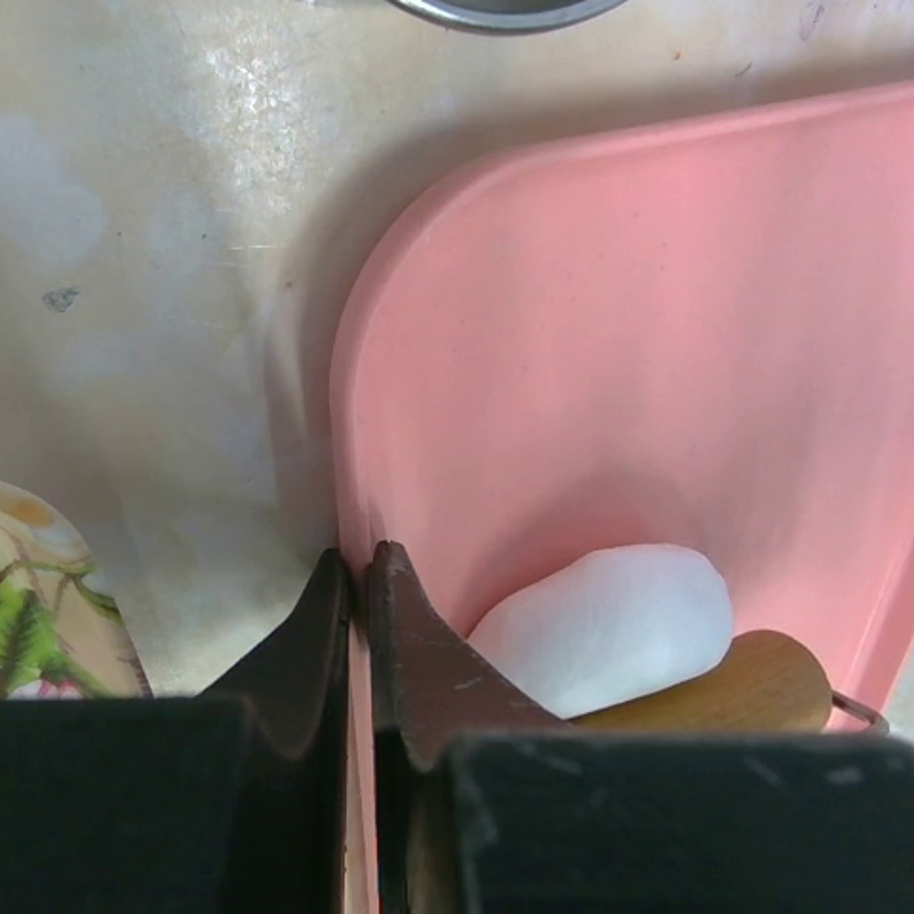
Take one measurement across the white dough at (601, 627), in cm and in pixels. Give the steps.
True size ≈ 3.0 cm
Endpoints: (579, 560), (626, 700)
Size in the image = √((626 − 579)² + (700 − 560)²) = 148 px
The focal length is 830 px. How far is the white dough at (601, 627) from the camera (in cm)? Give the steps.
Depth = focal length × true size ÷ size in the image = 830 × 3.0 ÷ 148 = 16.8 cm
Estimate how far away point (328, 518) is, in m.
0.147
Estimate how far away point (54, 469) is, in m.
0.117
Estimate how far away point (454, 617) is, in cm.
17.1
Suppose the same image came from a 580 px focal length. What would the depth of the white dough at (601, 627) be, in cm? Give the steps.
Depth = focal length × true size ÷ size in the image = 580 × 3.0 ÷ 148 = 11.8 cm
